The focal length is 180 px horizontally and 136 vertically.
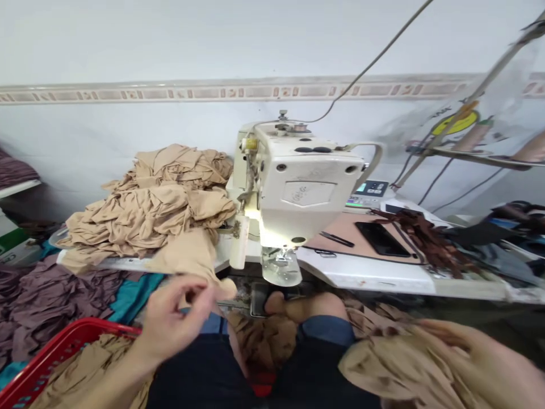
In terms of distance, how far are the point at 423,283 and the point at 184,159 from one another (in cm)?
93.4

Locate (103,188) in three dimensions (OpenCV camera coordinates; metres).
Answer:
(-0.825, -0.106, 0.715)

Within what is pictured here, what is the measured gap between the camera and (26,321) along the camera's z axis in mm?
757

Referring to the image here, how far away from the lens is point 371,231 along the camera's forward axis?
45.54 inches

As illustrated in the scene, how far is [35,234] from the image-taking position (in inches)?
55.65

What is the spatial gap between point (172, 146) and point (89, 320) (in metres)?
1.087

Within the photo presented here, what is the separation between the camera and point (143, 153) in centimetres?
71.4

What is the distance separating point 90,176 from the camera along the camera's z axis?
3.288 feet

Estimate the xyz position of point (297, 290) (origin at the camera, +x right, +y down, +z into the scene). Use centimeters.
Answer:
(14.6, 74.8, 124.2)

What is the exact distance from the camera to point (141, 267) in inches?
17.16

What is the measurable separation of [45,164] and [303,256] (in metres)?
1.894

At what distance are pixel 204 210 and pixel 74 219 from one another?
0.468 meters

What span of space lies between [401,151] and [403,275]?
2.477 feet

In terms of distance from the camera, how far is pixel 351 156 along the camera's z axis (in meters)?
0.183

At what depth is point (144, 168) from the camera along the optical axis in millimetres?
677

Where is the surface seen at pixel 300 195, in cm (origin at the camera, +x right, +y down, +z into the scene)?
(2.7, -1.2, 20.1)

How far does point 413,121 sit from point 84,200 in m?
2.155

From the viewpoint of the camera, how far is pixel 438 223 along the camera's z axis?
35.76 inches
